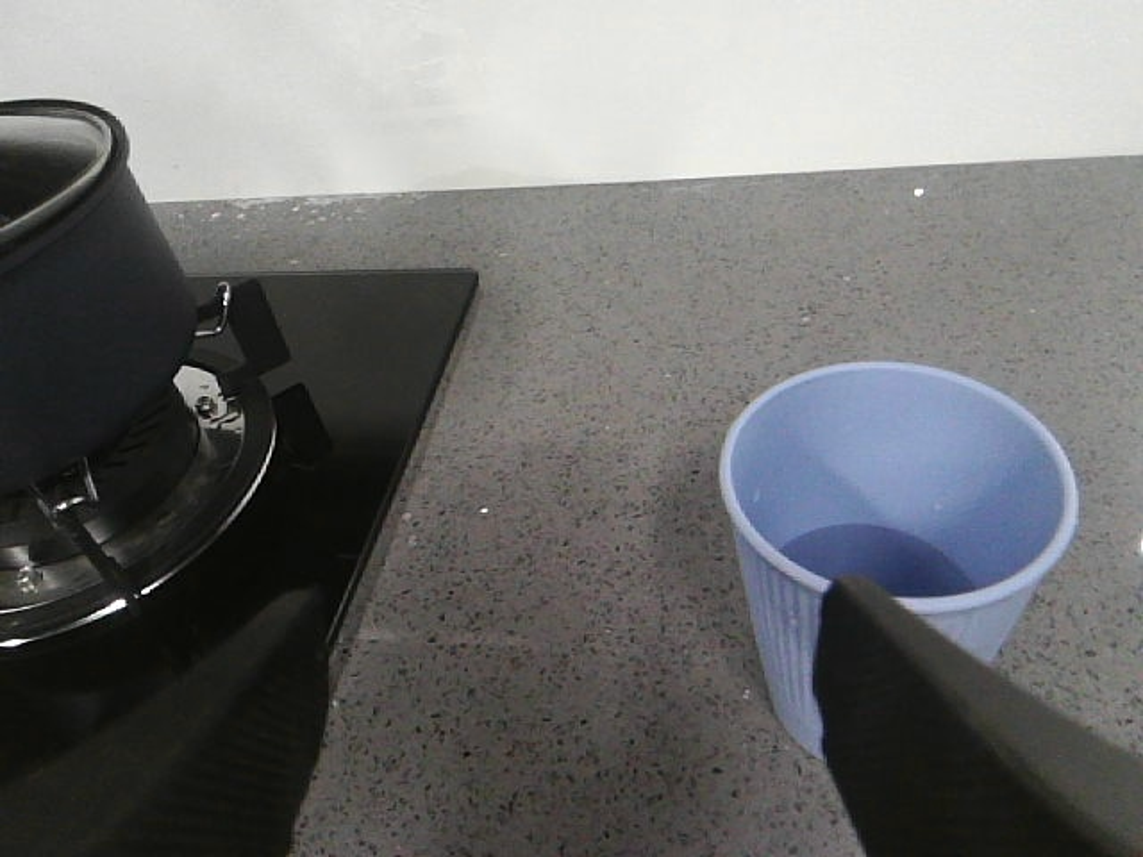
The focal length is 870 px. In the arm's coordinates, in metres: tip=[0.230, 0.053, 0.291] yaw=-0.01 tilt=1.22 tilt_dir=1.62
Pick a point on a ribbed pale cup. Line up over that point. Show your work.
Ribbed pale cup: at (899, 536)
Spot straight below the gripper: below the picture
Error right in the picture ≈ 0.082 m
Error up in the picture ≈ 0.110 m
Picture right, in the arm's axes = (cos(yaw), sin(yaw)) = (cos(-0.01), sin(-0.01)) = (1.000, -0.010)
Picture up, in the arm's axes = (-sin(yaw), cos(yaw)) = (0.010, 1.000)
Move = error right × picture right + error up × picture up = 0.082 × (1.000, -0.010) + 0.110 × (0.010, 1.000) = (0.083, 0.109) m
Goal = tip + move = (0.230, 0.053) + (0.083, 0.109) = (0.313, 0.162) m
Distance to move = √(0.083² + 0.109²) = 0.137 m
Already lined up (within 0.02 m)? 0.137 ≥ 0.02, so no
